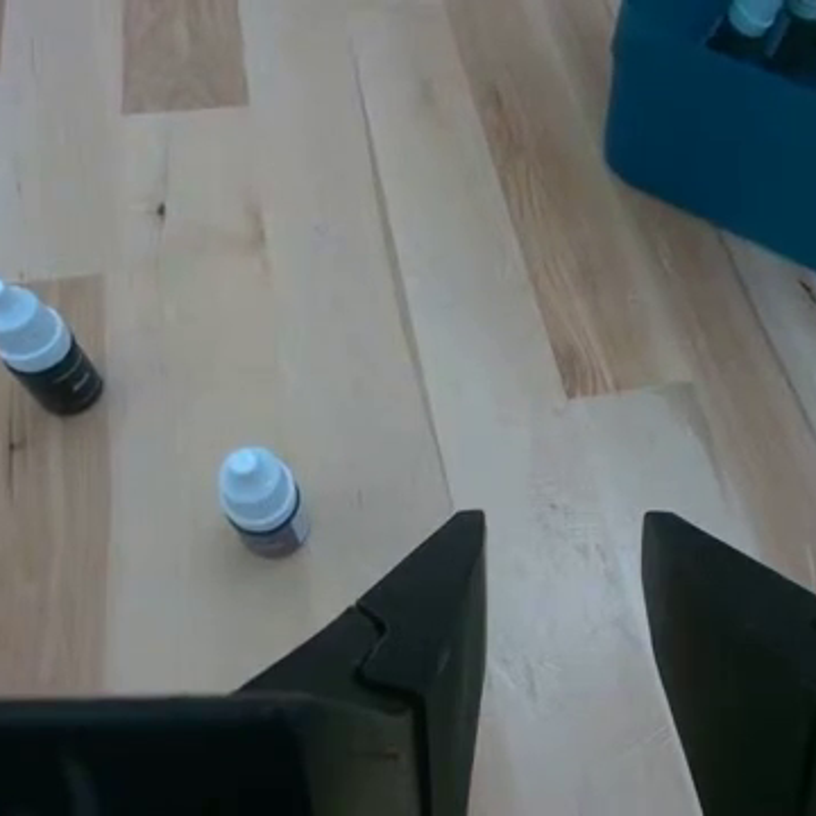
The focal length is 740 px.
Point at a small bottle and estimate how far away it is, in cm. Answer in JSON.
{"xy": [30, 338], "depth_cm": 18.5}
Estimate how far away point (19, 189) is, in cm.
25.3
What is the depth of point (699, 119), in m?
0.24
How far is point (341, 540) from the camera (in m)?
0.21
